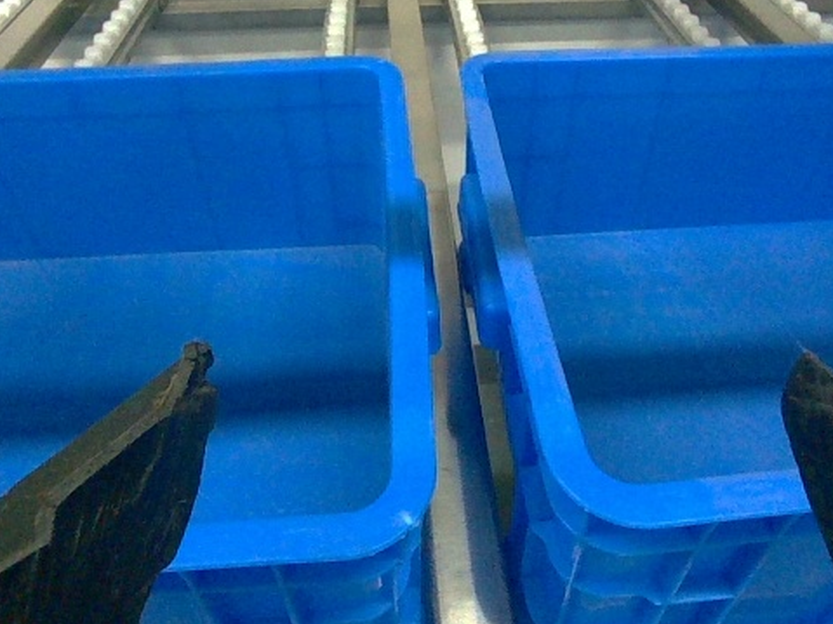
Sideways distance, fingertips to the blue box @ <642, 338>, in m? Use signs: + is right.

0.130

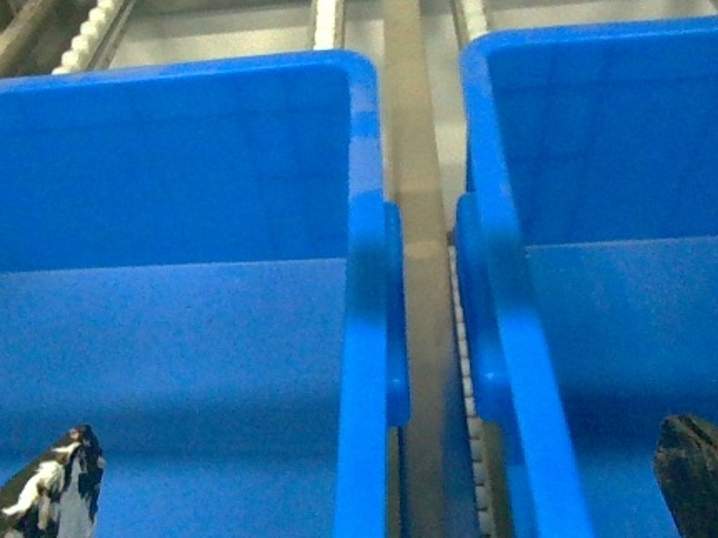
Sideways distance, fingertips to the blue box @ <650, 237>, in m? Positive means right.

0.213

